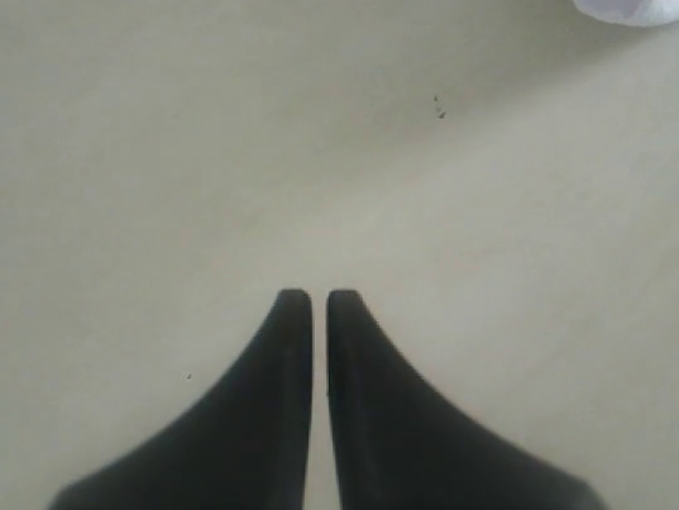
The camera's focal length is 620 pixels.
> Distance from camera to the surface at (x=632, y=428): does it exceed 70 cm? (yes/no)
no
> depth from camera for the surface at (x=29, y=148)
roughly 27.9 cm
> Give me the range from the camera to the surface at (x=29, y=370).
roughly 27.8 cm
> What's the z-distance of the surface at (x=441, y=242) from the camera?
roughly 31.9 cm
